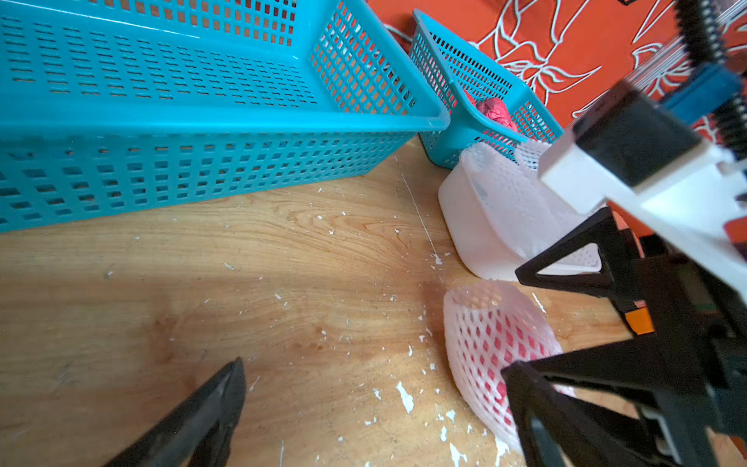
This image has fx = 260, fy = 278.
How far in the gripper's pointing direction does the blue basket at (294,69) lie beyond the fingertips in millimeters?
337
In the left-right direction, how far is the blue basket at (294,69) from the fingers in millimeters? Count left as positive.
111
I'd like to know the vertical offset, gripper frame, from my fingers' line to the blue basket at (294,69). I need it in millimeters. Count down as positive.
-105
